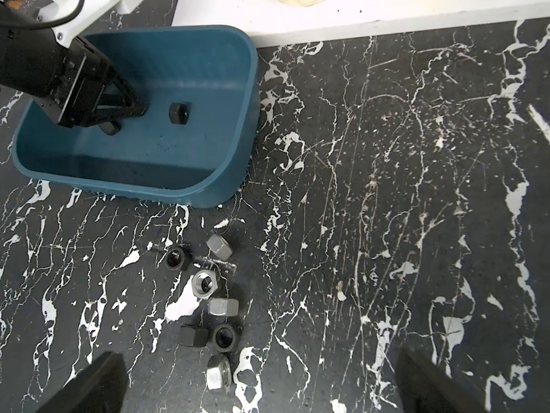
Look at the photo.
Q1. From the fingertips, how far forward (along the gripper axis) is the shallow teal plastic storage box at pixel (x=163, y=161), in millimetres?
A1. ~240 millimetres

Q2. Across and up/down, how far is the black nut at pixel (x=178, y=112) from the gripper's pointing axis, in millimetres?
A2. left 95 millimetres, up 28 millimetres

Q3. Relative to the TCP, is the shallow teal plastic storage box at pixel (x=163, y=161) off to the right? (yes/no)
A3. no

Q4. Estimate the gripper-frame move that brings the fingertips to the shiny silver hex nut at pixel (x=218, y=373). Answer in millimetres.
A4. left 35 millimetres, down 120 millimetres, forward 79 millimetres

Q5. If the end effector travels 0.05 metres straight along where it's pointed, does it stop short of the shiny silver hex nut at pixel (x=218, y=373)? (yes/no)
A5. yes

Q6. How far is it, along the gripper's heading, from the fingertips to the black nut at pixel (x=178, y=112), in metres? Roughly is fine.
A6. ~0.26 metres

